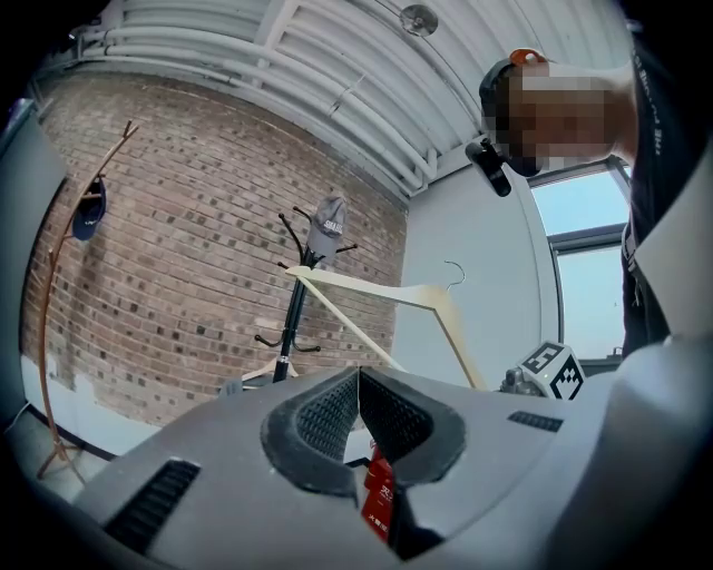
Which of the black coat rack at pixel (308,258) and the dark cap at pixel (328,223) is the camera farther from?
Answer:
the black coat rack
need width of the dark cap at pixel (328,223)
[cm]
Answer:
~11.6 cm
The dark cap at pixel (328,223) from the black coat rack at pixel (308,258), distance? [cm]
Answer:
~19.5 cm
